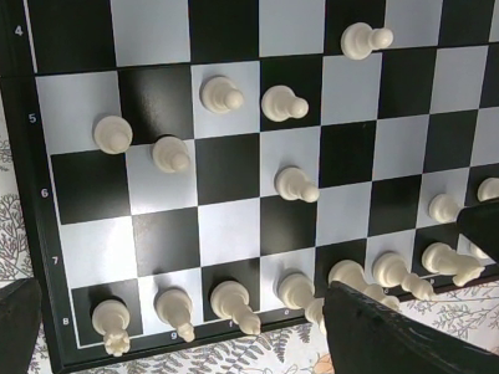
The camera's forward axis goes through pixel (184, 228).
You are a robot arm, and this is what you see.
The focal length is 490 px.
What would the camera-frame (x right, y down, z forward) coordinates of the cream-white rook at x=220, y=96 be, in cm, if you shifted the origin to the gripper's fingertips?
(1.7, -7.5, 5.5)

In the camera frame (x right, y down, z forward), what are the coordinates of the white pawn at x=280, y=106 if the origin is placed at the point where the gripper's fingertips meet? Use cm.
(4.4, -7.3, 6.5)

